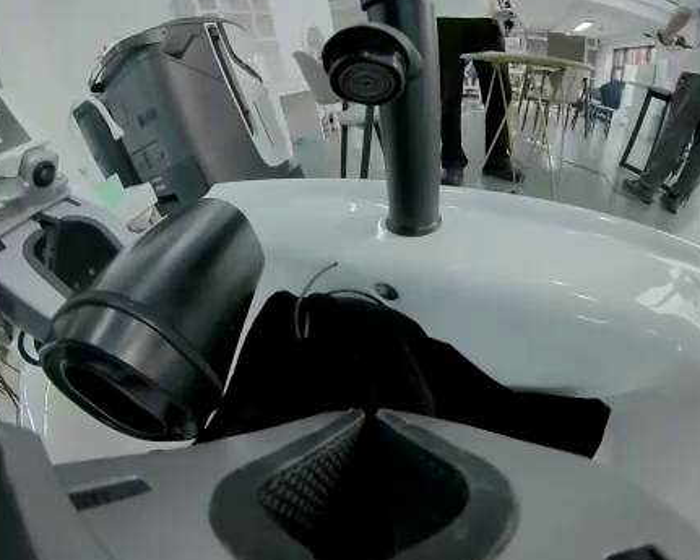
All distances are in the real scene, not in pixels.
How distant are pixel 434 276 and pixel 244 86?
4.166 feet

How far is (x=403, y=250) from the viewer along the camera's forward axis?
175 millimetres

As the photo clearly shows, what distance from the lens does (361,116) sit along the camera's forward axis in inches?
38.72

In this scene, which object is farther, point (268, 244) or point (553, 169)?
point (553, 169)

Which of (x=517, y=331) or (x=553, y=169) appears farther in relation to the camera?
(x=553, y=169)

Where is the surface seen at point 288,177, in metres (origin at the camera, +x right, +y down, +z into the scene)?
(-0.346, -0.565, 1.296)

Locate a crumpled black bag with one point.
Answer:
(384,357)

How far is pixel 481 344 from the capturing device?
15.6 centimetres

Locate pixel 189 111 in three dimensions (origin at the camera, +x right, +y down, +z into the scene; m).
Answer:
(-0.616, -0.637, 0.746)

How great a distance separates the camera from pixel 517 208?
17.7cm

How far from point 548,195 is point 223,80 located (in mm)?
1649

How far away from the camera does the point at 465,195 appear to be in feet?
0.657

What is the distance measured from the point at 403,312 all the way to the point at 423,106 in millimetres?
139

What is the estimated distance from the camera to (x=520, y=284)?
13.4 cm

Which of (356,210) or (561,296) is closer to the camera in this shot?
(561,296)

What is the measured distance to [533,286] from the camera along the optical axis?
0.130 metres

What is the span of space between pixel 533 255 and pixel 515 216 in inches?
1.85

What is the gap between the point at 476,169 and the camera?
1340 millimetres
